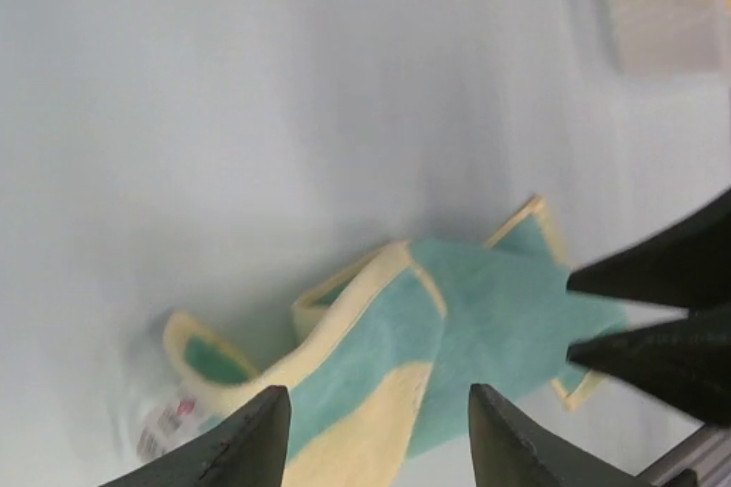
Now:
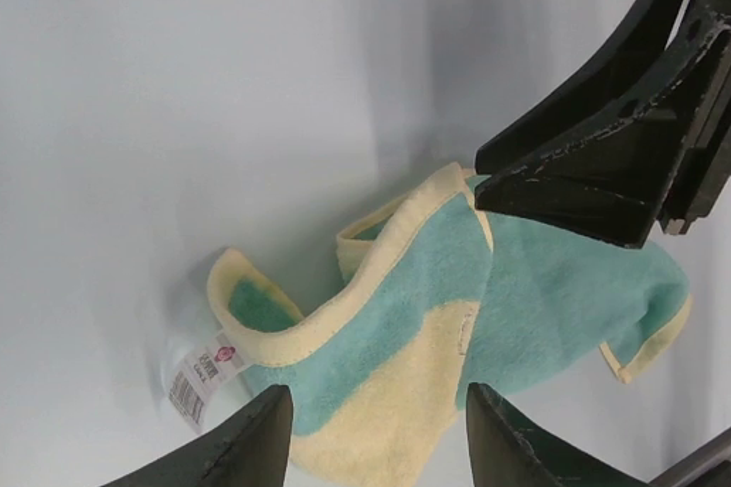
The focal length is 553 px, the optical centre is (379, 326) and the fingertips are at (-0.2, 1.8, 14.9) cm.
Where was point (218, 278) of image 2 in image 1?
[173, 335]
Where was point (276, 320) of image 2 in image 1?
[233, 375]
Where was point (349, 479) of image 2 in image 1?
out of view
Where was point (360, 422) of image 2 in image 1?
[314, 472]
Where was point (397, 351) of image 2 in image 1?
[353, 409]
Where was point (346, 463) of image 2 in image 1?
out of view
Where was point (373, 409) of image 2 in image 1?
[326, 461]
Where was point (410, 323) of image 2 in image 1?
[365, 383]
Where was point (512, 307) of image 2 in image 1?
[456, 363]
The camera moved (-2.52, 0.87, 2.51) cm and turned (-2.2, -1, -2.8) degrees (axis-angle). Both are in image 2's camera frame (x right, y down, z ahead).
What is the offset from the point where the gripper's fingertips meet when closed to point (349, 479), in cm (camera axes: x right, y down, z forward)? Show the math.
In image 1: out of view, so can't triangulate
Depth ≈ 29.4 cm
Right of the camera = (x − centre x) × depth / focal length = (349 − 379) × 29.4 / 553 = -1.6 cm
Down from the camera = (y − centre y) × depth / focal length = (479 − 326) × 29.4 / 553 = 8.1 cm
Offset = (right, down, depth) − fingertips = (-1.6, 8.1, 29.4) − (-0.2, 1.8, 14.9) = (-1.4, 6.3, 14.5) cm
Between the fingers? no
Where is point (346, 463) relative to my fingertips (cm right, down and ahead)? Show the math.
In image 1: out of view, so can't triangulate
Depth ≈ 28.7 cm
Right of the camera = (x − centre x) × depth / focal length = (346 − 379) × 28.7 / 553 = -1.7 cm
Down from the camera = (y − centre y) × depth / focal length = (463 − 326) × 28.7 / 553 = 7.1 cm
Offset = (right, down, depth) − fingertips = (-1.7, 7.1, 28.7) − (-0.2, 1.8, 14.9) = (-1.5, 5.3, 13.8) cm
Between the fingers? no
